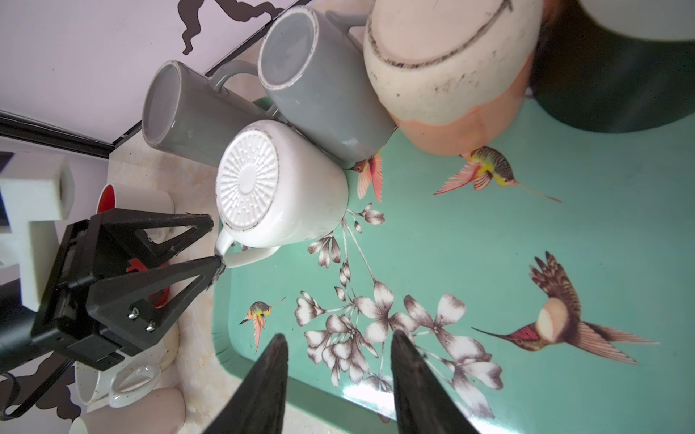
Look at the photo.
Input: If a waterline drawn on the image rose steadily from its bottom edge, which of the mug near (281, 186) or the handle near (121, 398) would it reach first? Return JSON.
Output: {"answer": "the handle"}
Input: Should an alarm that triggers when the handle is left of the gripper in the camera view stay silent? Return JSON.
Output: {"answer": "no"}
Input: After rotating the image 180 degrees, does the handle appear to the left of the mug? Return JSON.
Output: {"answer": "no"}
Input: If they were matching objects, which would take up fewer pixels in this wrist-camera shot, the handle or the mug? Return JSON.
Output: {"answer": "the handle"}
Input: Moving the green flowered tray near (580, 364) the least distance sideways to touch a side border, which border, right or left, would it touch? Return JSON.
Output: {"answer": "right"}
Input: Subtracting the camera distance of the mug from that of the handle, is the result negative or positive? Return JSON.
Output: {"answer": "positive"}
